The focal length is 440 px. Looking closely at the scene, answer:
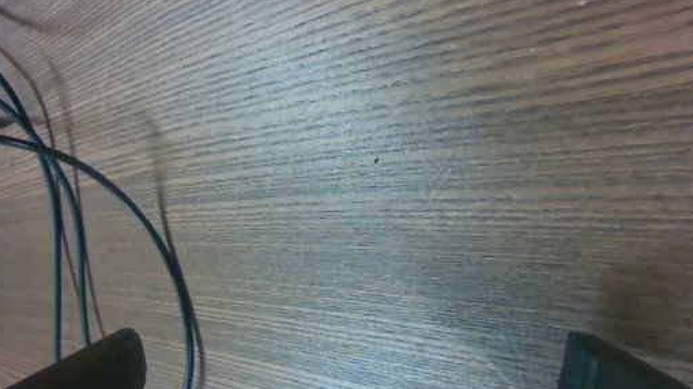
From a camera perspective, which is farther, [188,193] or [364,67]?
[188,193]

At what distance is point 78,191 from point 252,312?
129mm

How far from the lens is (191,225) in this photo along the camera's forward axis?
182 millimetres

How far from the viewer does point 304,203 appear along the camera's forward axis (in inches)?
5.71

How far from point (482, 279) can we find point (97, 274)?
20.8 centimetres

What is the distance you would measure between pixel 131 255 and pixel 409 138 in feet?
0.518

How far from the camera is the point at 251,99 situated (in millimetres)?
150

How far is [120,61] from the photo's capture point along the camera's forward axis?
189mm

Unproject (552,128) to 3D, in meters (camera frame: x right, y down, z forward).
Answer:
(0.047, -0.015, 0.099)

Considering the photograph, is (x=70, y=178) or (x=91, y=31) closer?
(x=91, y=31)

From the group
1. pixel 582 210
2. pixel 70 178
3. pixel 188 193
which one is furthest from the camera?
pixel 70 178

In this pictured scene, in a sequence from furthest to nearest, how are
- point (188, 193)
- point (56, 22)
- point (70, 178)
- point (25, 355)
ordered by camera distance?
point (25, 355)
point (70, 178)
point (56, 22)
point (188, 193)

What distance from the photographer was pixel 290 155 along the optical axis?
0.475ft

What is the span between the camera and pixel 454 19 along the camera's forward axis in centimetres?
10.7

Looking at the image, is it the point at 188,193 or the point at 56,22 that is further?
the point at 56,22

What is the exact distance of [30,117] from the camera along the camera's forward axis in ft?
0.813

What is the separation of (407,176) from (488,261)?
31 millimetres

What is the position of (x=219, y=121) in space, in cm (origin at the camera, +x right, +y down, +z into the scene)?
(-4.6, -2.6, 16.1)

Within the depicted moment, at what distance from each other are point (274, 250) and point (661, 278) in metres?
0.113

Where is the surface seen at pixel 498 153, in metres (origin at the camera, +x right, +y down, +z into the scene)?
(0.037, -0.010, 0.107)

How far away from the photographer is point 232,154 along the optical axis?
0.526 feet

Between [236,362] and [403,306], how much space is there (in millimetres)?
88

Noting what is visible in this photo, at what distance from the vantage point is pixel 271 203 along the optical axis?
6.05 inches
